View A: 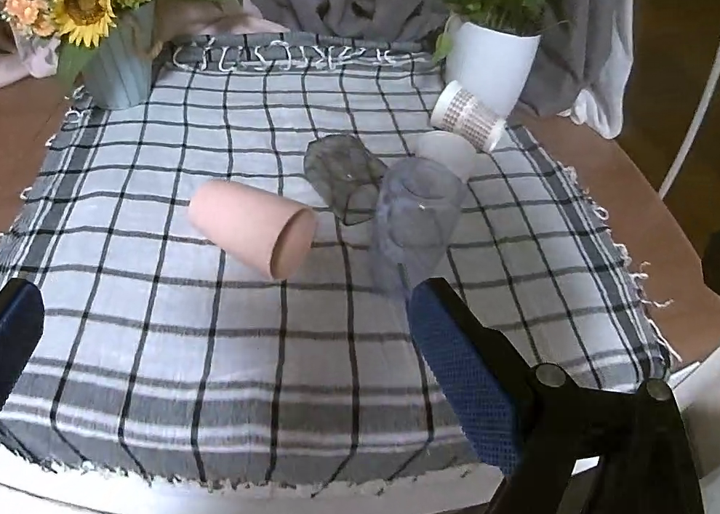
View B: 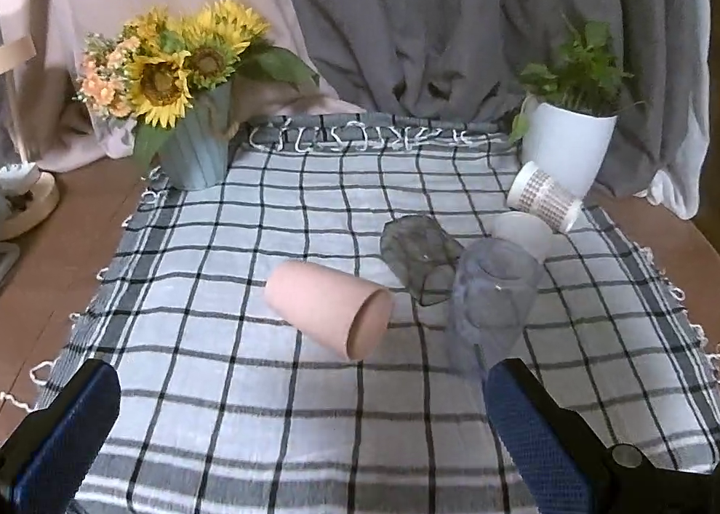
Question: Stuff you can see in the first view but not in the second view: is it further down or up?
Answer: down

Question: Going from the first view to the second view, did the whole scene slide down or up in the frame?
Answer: down

